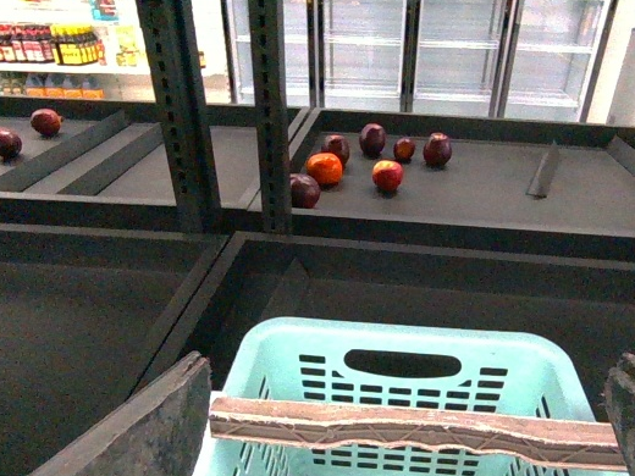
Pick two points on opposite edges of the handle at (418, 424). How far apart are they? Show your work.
Physical span ~ 1.8 cm
Edge pixels: (417, 447), (420, 409)
Span in the image = sqrt((420 - 417)**2 + (447 - 409)**2) = 38 px
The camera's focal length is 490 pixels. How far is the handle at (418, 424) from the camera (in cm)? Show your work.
Distance from the camera = focal length * physical span / span in the image = 490 * 1.8 / 38 = 23.2 cm
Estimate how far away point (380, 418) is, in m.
0.219
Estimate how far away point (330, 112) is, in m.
1.523
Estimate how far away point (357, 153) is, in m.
1.442
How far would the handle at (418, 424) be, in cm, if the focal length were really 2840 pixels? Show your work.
Distance from the camera = focal length * physical span / span in the image = 2840 * 1.8 / 38 = 134.5 cm
